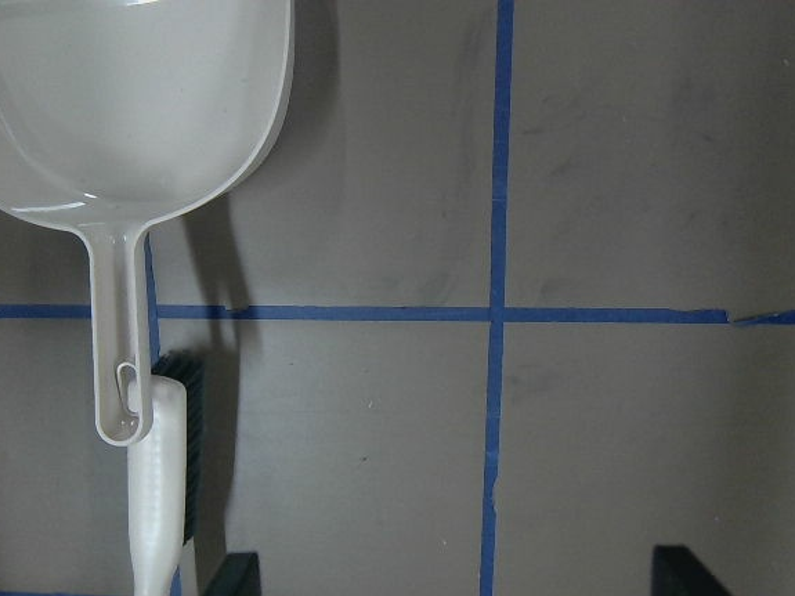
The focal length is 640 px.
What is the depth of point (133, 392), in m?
0.380
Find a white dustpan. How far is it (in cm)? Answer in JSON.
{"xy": [114, 114], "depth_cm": 42.5}
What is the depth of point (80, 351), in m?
0.465
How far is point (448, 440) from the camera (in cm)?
45.9
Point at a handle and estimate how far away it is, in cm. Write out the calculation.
Location: (119, 310)
Edge pixels: (112, 231), (129, 444)
Size in pixels = sqrt((129 - 112)^2 + (444 - 231)^2) = 214 px
True size: about 12.4 cm
Depth = focal length * true size / size in pixels = 640 * 12.4 / 214 = 37.1 cm
